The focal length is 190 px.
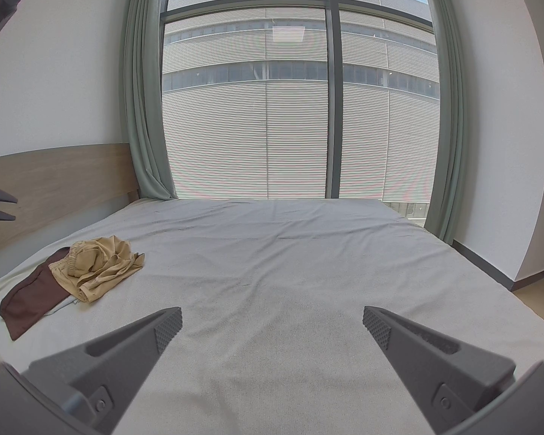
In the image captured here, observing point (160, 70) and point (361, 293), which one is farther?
point (160, 70)

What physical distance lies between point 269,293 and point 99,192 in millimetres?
1332

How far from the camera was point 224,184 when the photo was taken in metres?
1.536

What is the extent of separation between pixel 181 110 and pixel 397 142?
174.3cm

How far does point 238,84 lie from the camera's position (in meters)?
1.299

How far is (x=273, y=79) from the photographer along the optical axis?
1299 mm

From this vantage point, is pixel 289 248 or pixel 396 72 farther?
pixel 396 72

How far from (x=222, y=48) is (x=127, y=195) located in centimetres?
139.2

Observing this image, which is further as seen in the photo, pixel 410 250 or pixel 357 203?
pixel 357 203

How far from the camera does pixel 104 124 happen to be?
107.2cm

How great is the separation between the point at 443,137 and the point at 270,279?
1703 mm

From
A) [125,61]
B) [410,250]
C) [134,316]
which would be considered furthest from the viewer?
[125,61]

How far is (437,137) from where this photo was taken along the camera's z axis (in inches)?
49.71

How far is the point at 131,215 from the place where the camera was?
3.498 feet

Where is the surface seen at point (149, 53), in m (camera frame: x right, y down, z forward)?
(-0.937, -1.238, 1.034)

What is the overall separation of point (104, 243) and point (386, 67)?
2.043 meters

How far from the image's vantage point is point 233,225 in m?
0.957

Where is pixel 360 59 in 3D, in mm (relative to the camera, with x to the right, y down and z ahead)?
(676, -1201, 1143)

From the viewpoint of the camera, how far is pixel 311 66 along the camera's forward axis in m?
1.267

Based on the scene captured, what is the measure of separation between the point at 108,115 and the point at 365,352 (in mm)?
1924

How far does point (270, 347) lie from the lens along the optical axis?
13.62 inches

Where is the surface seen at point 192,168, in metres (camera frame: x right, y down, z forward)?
(-0.641, -0.392, 1.487)

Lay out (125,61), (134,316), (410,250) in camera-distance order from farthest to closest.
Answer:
1. (125,61)
2. (410,250)
3. (134,316)
